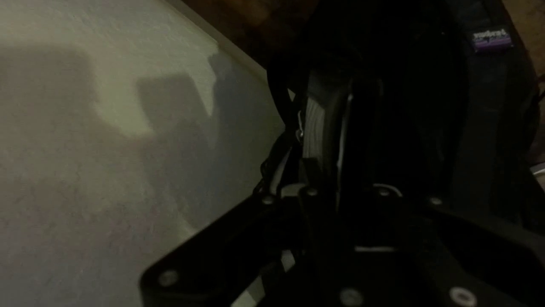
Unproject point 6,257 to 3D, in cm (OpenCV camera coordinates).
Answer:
(-24.3, 9.3, 28.4)

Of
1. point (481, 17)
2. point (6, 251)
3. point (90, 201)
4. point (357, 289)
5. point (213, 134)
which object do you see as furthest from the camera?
point (213, 134)

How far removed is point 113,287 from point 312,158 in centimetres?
28.0

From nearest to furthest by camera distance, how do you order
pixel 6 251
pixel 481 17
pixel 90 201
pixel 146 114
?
pixel 481 17
pixel 6 251
pixel 90 201
pixel 146 114

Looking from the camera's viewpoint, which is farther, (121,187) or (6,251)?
(121,187)

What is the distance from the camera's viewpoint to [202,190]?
0.404 meters

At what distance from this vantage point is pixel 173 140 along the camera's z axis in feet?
1.296

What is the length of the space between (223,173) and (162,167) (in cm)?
8.2

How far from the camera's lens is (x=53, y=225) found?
1.011 feet

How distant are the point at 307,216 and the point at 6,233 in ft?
1.048

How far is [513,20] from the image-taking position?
15.97 inches

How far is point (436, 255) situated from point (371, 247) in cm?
2.0

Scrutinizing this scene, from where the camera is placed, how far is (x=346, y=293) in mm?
69

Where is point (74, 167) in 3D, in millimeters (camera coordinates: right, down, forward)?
(-210, 13, 329)

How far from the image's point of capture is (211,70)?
44.8cm

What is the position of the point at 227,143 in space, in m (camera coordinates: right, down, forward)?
(-0.066, -0.016, 0.440)

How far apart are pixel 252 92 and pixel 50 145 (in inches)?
10.55

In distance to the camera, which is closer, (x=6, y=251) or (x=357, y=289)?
(x=357, y=289)

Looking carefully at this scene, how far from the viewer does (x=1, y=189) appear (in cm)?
29.2

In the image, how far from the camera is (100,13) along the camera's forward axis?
1.245ft

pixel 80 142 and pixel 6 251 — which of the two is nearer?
pixel 6 251

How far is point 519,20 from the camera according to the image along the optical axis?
0.403 meters

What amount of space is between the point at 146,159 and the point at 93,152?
5.5 cm
